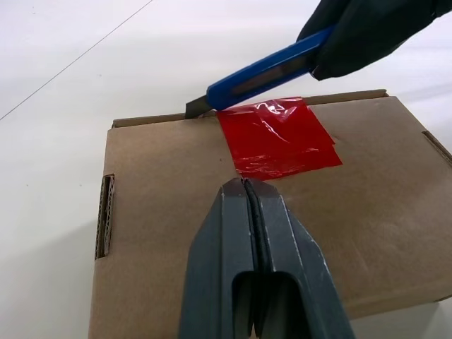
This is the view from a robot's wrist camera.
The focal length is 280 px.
To get the box at (x=376, y=211) to the horizontal middle of the wrist-camera image, which way does it need to be moved sideways?
(a) left
(b) right
Answer: (a) left
In this photo, with respect to the red tape, does the box at (x=376, y=211) appear left or right?
(a) left
(b) right
Answer: (b) right
The box at (x=376, y=211) is the target. Which way does the blue cutter have to move in the image to reach it, right or left?
(a) right
(b) left
Answer: (a) right
Is the blue cutter less than 30 mm wide from edge to edge?
(a) Yes
(b) No
Answer: (a) Yes
Would the red tape be too wide to fit between fingers spread 20 mm apart?
(a) Yes
(b) No
Answer: (a) Yes
Which way does the blue cutter have to go in the picture to reach the box at (x=376, y=211)? Up or down?
(a) down
(b) up
Answer: (a) down
When the red tape is moved to the blue cutter, is the motion up or down in the image?
(a) down
(b) up
Answer: (b) up
